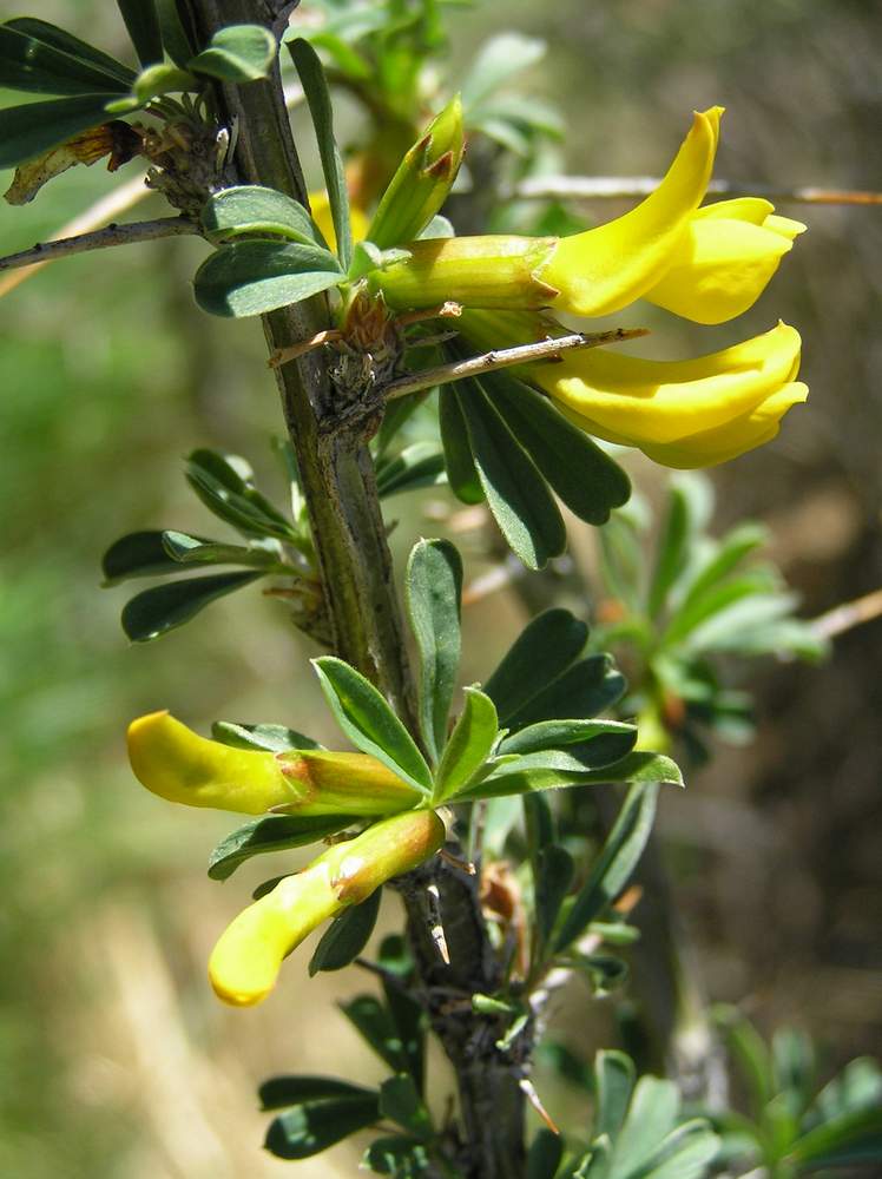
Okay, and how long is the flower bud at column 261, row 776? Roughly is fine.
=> About 0.02 metres
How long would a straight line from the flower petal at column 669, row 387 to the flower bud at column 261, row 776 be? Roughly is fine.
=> About 0.04 metres
